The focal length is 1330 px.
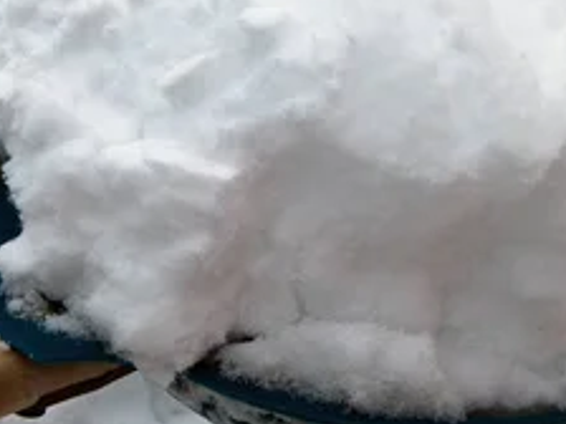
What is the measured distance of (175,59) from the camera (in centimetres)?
65

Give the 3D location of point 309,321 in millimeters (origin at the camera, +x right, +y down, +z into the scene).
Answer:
(13, 55, 663)

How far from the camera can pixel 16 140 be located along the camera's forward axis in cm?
69

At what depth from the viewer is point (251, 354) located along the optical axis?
0.67m

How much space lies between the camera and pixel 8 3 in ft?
2.35

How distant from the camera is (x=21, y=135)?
68 cm

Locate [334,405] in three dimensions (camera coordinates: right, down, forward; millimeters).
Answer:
(26, 97, 666)

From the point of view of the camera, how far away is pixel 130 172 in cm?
62

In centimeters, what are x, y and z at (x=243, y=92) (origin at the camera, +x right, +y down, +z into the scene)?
(-2, -6, 63)

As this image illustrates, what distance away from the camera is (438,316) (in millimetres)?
680

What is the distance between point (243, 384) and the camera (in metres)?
0.67

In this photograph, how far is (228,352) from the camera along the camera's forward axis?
2.20 ft
